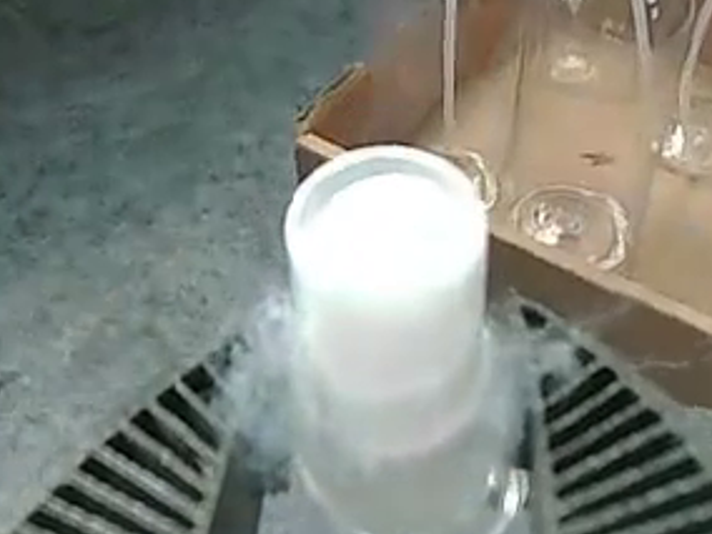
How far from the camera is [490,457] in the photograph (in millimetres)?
115

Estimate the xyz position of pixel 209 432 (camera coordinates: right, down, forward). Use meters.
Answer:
(-0.014, 0.016, 0.111)

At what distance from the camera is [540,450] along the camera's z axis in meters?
0.10

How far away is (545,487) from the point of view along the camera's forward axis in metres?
0.10

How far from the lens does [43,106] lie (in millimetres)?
343

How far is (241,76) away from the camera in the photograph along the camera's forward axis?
0.35m

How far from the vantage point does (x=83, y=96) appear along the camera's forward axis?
1.134 ft

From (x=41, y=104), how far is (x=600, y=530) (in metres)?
0.29

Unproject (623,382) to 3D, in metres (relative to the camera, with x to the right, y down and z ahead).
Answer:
(0.025, 0.011, 0.106)

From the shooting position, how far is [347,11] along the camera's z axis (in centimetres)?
36.9

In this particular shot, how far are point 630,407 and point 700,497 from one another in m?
0.01

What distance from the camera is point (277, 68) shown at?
350 mm

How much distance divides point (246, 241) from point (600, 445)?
213 mm

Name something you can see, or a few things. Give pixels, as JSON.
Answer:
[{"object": "box", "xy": [700, 364]}]
